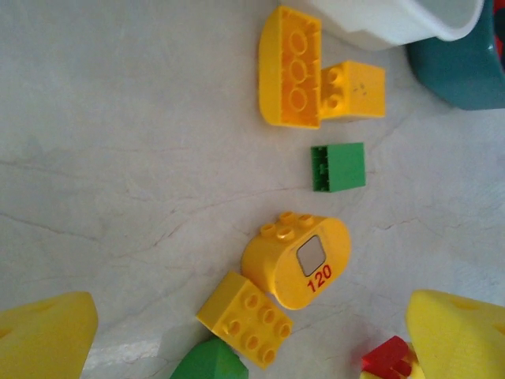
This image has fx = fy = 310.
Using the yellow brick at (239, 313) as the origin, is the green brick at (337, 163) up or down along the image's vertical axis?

up

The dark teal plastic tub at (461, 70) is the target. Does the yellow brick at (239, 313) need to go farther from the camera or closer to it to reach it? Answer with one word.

farther

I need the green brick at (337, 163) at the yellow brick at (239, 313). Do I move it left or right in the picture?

left

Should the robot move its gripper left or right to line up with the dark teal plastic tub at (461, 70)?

right

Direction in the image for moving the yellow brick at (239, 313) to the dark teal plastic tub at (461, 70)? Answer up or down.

up

